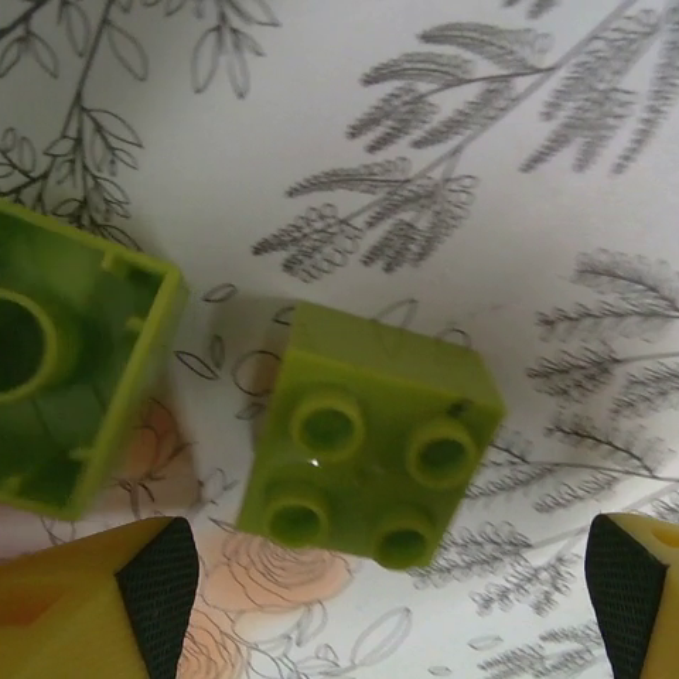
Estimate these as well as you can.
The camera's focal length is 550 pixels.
Move the end effector until it points at the light green lego — how far in each direction, sideways and vertical?
Answer: 3 mm to the left and 27 mm up
